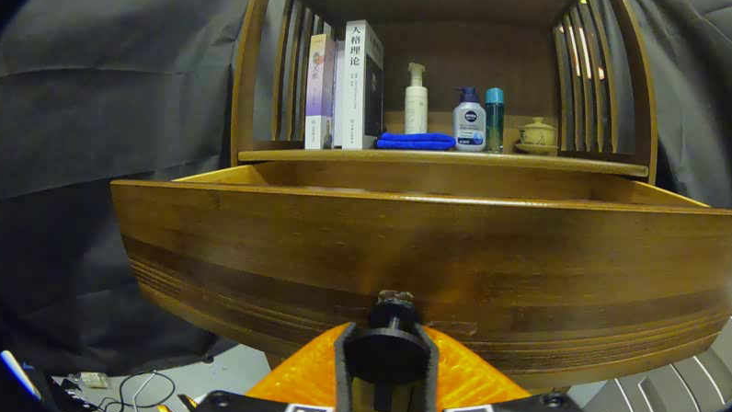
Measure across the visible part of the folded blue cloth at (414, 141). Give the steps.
Actual size ≈ 13.6 cm
Opposite edges: (376, 141), (455, 141)
Size in pixels = 455 − 376 = 79 px
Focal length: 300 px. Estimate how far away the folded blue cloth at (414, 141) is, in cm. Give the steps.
Distance from the camera = focal length × actual size ÷ size in pixels = 300 × 13.6 ÷ 79 = 51.6 cm
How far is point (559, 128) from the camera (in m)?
0.573
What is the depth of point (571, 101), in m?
0.526
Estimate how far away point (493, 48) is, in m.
0.580
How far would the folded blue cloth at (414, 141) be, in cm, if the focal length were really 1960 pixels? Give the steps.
Distance from the camera = focal length × actual size ÷ size in pixels = 1960 × 13.6 ÷ 79 = 337.4 cm
